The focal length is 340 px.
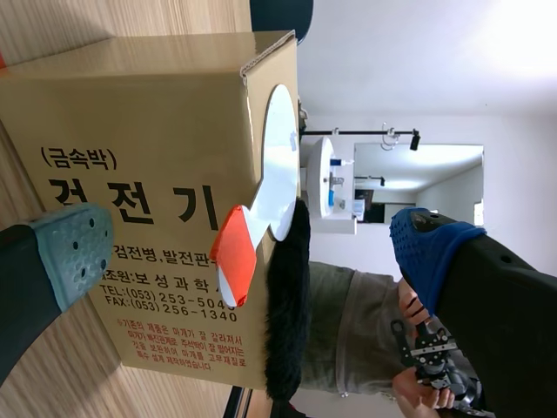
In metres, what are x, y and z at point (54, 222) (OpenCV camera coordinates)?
(-0.055, 0.004, 0.081)

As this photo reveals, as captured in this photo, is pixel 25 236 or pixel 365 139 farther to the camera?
pixel 365 139

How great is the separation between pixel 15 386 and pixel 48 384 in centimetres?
1.8

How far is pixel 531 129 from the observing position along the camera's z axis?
7.182 feet

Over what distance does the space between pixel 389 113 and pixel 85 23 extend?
7.918 ft

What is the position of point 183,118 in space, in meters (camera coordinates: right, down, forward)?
(-0.032, -0.028, 0.110)

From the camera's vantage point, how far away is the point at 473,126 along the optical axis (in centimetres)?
227.5

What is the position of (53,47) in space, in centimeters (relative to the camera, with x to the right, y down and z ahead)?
(-10.8, -7.5, 15.7)

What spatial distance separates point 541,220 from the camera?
215.6 cm

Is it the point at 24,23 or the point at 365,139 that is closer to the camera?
the point at 24,23

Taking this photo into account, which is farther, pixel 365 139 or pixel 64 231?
pixel 365 139

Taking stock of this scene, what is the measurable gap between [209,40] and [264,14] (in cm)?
36.4

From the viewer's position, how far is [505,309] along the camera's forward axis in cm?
7.0

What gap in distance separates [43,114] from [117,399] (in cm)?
18.5

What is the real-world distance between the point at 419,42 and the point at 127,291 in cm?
174.9

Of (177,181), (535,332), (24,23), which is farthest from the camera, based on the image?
(24,23)

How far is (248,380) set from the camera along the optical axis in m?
0.18

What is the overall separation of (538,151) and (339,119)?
130.6cm

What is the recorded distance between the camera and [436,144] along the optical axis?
2325mm

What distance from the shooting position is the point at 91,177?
129mm

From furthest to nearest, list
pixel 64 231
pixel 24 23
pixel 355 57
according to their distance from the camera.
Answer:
pixel 355 57
pixel 24 23
pixel 64 231

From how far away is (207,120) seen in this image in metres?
0.11

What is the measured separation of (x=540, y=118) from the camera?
2.18 metres
